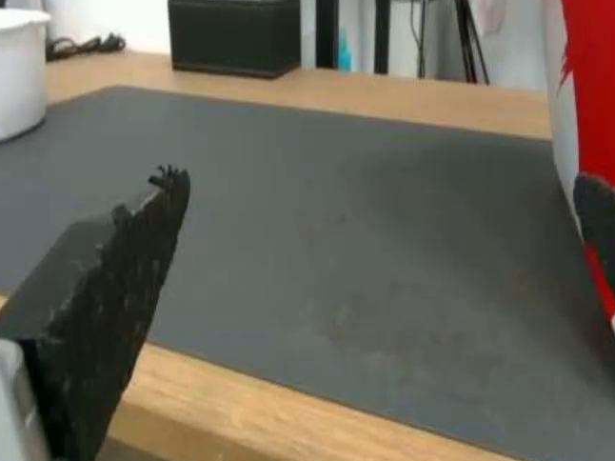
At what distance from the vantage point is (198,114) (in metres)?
0.604

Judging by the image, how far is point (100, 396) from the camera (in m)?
0.087

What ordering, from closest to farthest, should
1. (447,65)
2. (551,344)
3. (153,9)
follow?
(551,344) → (153,9) → (447,65)

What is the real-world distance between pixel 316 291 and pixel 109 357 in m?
0.214

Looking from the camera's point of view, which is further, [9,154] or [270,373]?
[9,154]

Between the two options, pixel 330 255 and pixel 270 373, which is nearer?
pixel 270 373

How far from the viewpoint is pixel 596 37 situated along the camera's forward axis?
8.44 inches

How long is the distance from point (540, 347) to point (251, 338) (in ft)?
0.530

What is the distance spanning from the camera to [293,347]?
26.1cm

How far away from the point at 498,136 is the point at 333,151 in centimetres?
20.2

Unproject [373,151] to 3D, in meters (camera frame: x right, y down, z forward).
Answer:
(0.072, -0.063, 0.489)

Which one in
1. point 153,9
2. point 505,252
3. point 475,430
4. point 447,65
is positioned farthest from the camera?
point 447,65

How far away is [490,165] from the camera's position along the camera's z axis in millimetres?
456

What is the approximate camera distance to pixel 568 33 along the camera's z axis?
23.7 centimetres

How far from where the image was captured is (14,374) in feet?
0.229

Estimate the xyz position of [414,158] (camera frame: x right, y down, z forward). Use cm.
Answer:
(11.2, -5.6, 47.2)

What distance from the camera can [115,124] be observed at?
57.6cm

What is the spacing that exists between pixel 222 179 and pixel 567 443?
324 millimetres

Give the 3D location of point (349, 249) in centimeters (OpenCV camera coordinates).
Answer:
(3.1, 1.0, 33.6)

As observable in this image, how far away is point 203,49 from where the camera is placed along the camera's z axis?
0.803 meters

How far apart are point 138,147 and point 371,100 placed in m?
0.329

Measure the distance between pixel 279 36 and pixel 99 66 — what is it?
344mm

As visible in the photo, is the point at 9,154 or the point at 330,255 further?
the point at 9,154
